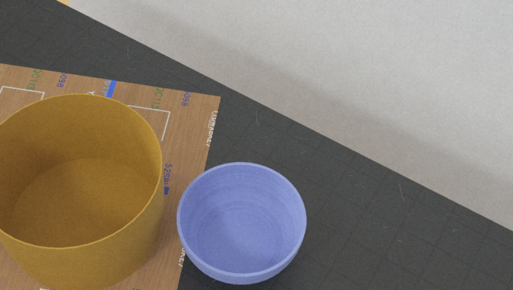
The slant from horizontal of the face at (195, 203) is 68 degrees.
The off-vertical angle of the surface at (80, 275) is 4 degrees.
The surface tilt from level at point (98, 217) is 0 degrees.
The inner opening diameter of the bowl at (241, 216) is 14.3 cm.
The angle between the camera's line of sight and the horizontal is 56 degrees.
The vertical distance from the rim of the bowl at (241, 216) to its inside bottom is 6.5 cm.
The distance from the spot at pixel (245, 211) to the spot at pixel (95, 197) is 19.1 cm.
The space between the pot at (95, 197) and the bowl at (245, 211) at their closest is 1.8 cm.
